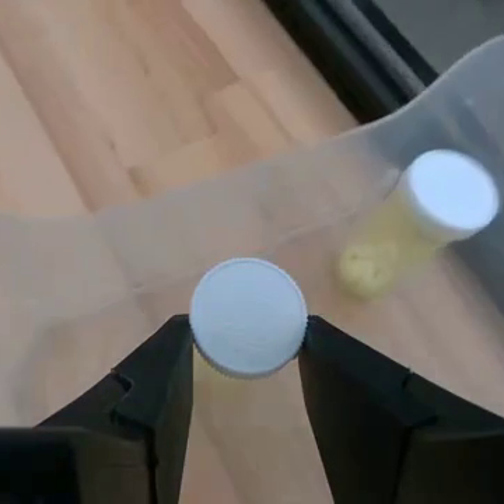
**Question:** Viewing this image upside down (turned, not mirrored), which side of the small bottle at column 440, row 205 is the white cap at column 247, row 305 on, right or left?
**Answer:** right

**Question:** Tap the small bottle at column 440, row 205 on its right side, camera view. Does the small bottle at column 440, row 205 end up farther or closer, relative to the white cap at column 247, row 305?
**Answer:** closer

